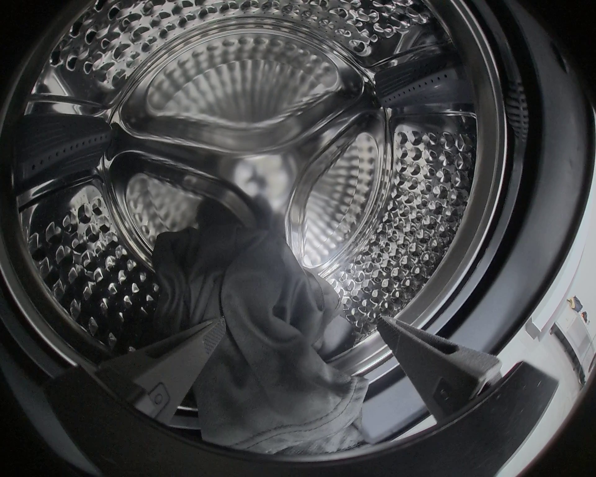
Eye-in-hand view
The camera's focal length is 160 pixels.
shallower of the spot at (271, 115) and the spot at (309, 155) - The spot at (271, 115)
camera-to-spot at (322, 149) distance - 20.7 cm
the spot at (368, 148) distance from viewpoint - 24.1 cm
